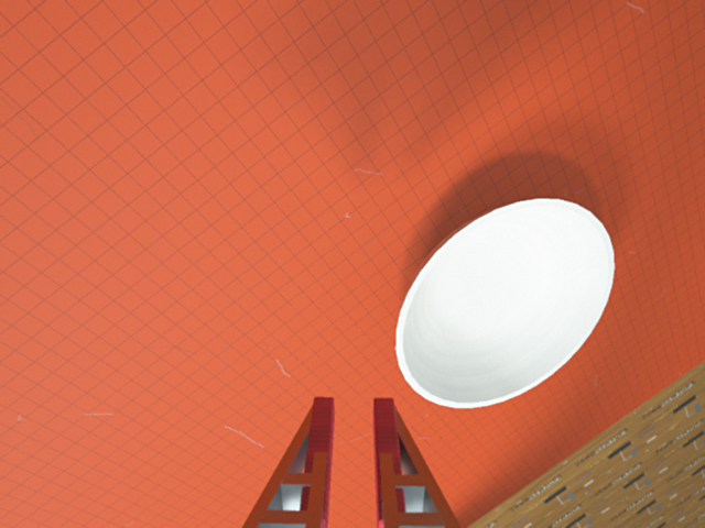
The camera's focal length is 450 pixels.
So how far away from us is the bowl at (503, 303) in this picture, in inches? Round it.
9 in.
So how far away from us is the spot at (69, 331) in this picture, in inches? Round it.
7 in.
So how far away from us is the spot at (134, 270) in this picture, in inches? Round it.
7 in.
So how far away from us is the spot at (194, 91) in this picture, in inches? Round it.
6 in.
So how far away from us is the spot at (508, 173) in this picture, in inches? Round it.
8 in.
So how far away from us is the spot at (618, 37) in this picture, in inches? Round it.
8 in.
